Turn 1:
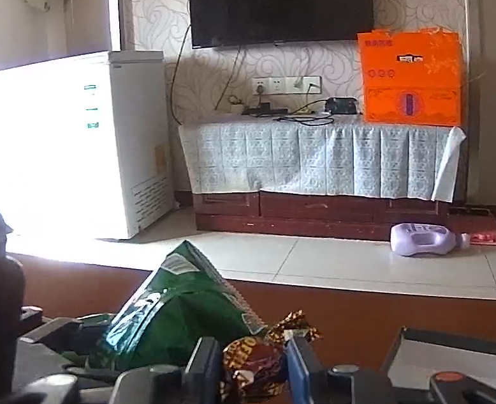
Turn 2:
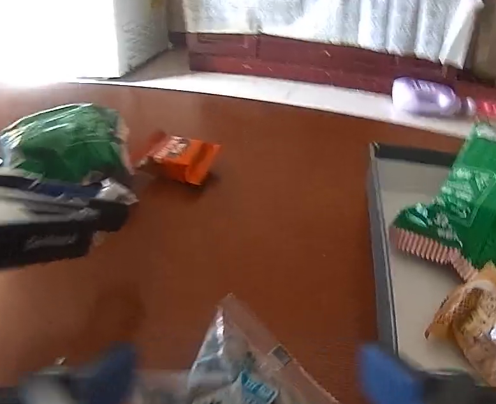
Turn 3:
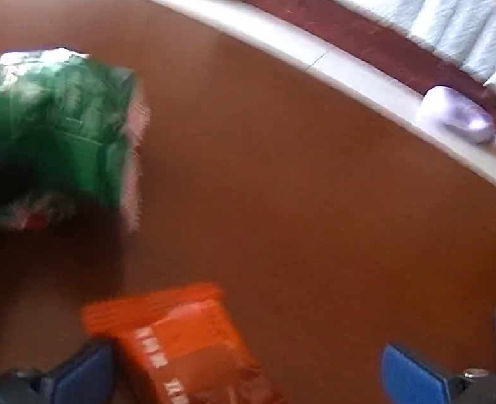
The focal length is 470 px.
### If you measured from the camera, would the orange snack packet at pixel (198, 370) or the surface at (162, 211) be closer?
The orange snack packet at pixel (198, 370)

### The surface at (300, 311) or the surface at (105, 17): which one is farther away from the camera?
The surface at (105, 17)

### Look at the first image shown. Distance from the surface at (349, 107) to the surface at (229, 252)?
0.94m

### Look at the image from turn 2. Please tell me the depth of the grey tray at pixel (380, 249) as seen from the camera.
0.28m

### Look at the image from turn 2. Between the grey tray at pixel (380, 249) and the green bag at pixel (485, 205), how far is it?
0.07m

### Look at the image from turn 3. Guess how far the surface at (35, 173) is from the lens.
0.17m

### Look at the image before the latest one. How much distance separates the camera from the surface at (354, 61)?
1.90m

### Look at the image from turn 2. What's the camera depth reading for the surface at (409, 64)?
1.82m

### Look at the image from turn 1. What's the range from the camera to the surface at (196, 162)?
2.22m

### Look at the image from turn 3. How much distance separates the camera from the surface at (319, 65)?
1.62m

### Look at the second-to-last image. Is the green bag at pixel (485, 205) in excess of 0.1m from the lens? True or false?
True

